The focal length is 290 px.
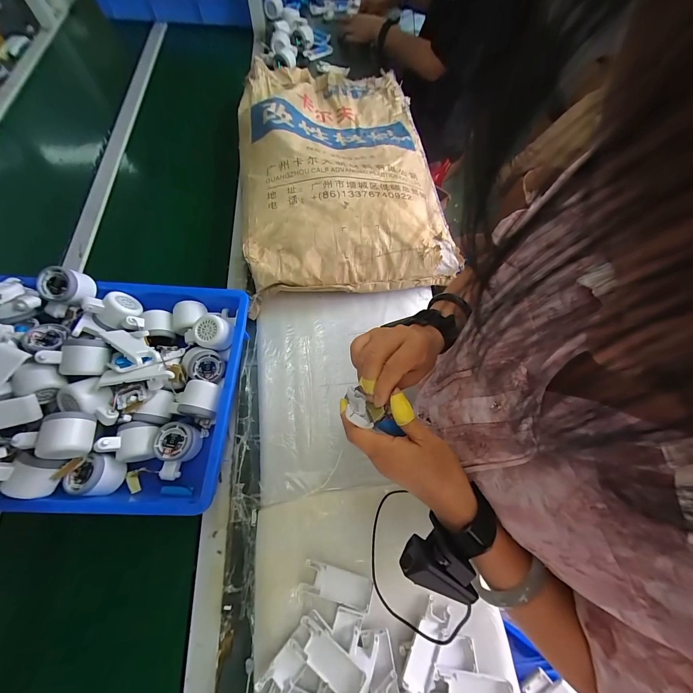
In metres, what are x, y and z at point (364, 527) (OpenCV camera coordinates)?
(0.029, 0.283, 0.459)

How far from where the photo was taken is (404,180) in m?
0.654

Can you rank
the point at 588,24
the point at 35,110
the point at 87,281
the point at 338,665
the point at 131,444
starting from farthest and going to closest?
1. the point at 588,24
2. the point at 35,110
3. the point at 87,281
4. the point at 131,444
5. the point at 338,665

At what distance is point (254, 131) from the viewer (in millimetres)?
672

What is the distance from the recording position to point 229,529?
460 millimetres

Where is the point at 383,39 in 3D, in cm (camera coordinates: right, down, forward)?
(13.1, -107.5, 102.7)

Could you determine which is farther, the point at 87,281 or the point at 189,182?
the point at 189,182

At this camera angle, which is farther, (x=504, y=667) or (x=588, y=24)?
(x=588, y=24)

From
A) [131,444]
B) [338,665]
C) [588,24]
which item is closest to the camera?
[338,665]

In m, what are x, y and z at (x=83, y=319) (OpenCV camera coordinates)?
(-0.443, -0.045, 0.496)

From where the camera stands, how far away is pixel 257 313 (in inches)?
23.43

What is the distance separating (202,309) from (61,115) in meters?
1.187

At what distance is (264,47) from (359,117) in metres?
0.420

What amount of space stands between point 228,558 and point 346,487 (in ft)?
0.669

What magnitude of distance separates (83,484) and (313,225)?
55.3 cm

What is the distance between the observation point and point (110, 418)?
0.452 m

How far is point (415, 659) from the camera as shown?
1.291ft

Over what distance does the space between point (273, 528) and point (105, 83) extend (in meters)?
1.519

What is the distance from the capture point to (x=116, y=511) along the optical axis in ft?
1.318

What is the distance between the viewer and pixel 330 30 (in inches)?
45.46

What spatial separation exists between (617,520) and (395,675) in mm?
390

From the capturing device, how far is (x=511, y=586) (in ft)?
0.851

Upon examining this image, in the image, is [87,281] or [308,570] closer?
[308,570]
